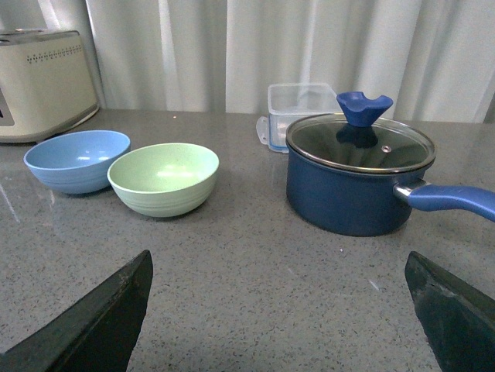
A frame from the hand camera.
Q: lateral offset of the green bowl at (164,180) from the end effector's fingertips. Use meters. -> 0.129 meters to the left
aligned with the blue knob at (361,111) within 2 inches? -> No
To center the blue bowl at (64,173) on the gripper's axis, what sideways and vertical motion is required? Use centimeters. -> 24.0 centimeters to the left, 10.6 centimeters down
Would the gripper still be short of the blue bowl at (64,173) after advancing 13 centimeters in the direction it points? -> Yes
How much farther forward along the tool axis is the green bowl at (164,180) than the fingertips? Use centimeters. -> Approx. 31.4 centimeters
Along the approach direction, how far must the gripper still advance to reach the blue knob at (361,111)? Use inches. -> Approx. 10.2 inches
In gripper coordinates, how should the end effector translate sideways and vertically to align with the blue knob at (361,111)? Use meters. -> 0.115 meters to the right, 0.025 meters down
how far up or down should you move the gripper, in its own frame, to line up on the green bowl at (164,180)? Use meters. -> 0.140 meters down
